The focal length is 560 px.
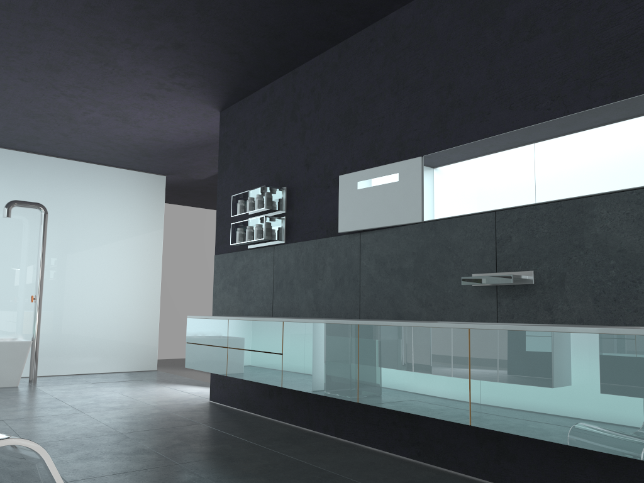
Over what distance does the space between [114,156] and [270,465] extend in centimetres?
717

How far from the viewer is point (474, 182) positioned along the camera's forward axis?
159 inches

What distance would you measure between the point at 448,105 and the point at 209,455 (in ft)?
10.9

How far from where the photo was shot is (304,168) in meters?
5.82

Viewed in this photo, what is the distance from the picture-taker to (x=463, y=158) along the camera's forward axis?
4143mm

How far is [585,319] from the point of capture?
3350 mm

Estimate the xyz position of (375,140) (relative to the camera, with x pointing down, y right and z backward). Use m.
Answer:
(-1.01, 0.48, -4.98)

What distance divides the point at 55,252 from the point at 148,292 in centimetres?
179

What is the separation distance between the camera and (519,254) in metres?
3.73

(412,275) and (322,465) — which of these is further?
(412,275)

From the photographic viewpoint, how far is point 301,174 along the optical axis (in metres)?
5.85

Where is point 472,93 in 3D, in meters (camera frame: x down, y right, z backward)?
(-1.20, 1.13, -4.17)

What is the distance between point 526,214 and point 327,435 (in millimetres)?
2779

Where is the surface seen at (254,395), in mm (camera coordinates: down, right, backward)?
(1593, -757, -6244)

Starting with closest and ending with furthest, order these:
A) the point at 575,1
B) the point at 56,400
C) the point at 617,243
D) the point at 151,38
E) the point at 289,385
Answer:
the point at 617,243, the point at 575,1, the point at 289,385, the point at 151,38, the point at 56,400

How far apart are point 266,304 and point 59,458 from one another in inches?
101

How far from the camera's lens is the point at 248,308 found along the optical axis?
21.2ft

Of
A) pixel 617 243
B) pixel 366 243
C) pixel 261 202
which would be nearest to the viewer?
pixel 617 243

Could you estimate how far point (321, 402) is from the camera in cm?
530

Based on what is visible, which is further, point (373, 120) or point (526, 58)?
point (373, 120)

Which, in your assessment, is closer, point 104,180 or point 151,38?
point 151,38

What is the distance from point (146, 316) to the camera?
34.6 ft

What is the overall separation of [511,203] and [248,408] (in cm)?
392
